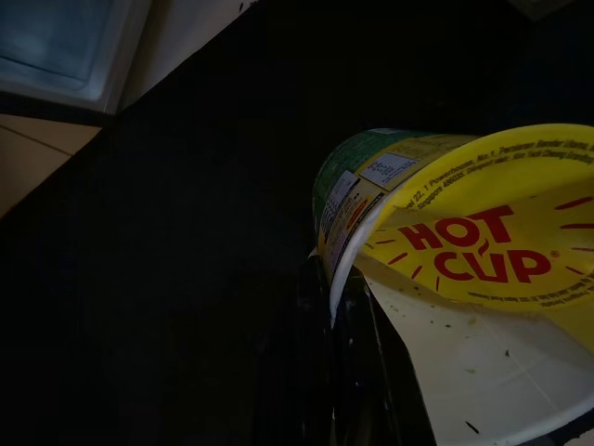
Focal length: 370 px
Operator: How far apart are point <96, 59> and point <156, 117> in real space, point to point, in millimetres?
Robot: 114 millimeters
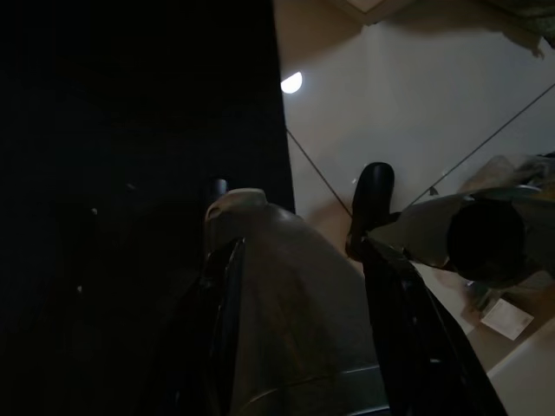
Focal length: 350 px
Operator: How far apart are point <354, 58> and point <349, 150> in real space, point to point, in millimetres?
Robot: 161 millimeters
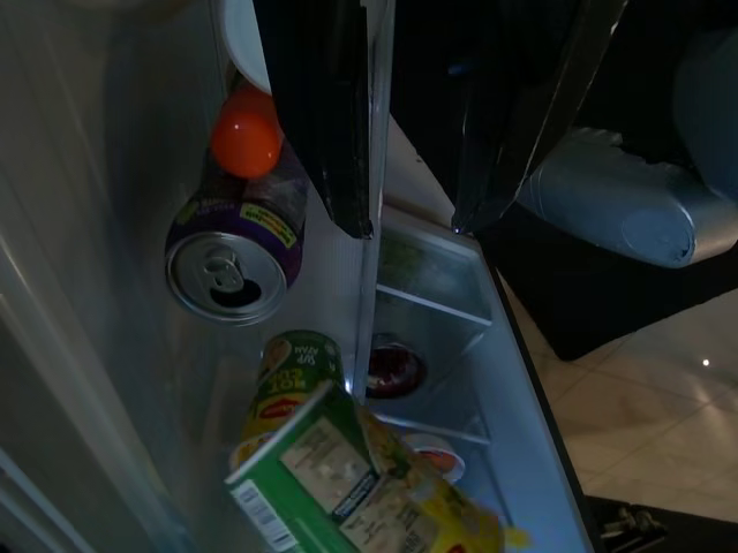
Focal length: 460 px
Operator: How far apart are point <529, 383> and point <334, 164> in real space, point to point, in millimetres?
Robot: 777 millimeters
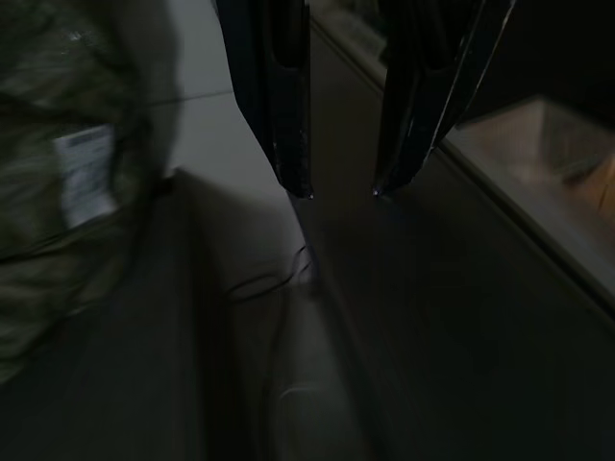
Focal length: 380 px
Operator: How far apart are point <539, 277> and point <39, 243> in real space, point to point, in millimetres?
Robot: 488 millimeters
